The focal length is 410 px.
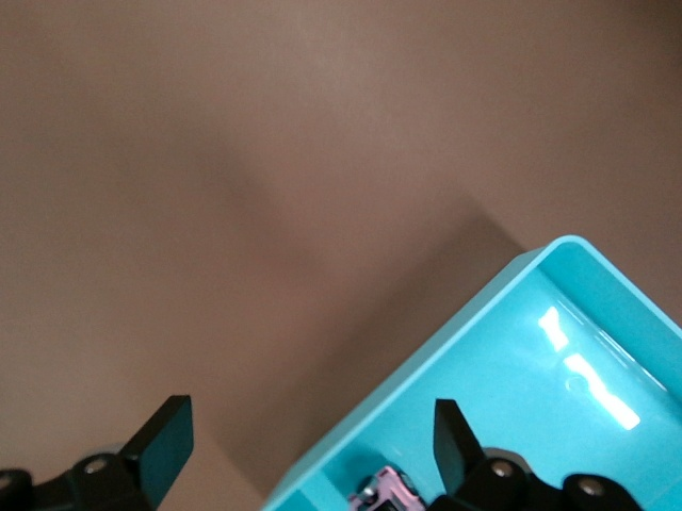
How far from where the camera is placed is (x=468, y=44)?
356 mm

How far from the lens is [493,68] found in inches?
13.91

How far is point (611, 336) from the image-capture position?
1.124 feet

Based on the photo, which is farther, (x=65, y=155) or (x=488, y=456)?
(x=65, y=155)

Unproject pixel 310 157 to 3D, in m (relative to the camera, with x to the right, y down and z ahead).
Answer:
(-0.030, -0.092, 0.378)

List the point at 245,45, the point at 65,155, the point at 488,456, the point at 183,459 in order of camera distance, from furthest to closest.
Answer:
the point at 65,155 → the point at 245,45 → the point at 183,459 → the point at 488,456

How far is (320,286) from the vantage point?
14.92 inches

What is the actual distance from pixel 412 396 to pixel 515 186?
0.672 ft

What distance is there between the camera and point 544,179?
34.9cm

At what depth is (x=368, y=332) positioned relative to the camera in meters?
0.373

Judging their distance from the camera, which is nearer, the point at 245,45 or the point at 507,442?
the point at 507,442

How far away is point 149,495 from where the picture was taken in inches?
4.54

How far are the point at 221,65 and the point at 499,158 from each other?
271mm

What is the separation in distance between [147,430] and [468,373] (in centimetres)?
29.6

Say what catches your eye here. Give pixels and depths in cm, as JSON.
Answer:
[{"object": "jeep", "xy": [383, 493], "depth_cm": 33.2}]

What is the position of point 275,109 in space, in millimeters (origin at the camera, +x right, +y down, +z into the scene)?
(-63, -138, 383)

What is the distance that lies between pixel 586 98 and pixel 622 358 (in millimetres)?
220

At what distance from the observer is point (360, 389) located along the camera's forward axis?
14.79 inches
